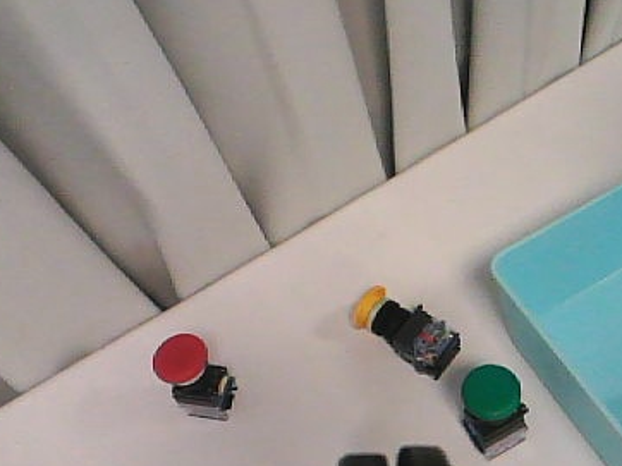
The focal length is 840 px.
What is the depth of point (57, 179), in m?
0.56
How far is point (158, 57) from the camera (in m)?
0.50
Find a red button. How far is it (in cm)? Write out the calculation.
Position in the image: (179, 361)
Edge pixels: (153, 359), (207, 359)
Span in pixels = 207 − 153 = 54 px
Real span ≈ 3.7 cm
Distance = focal length × real span ÷ span in pixels = 840 × 3.7 ÷ 54 = 57.6 cm
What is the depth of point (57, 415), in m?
0.65
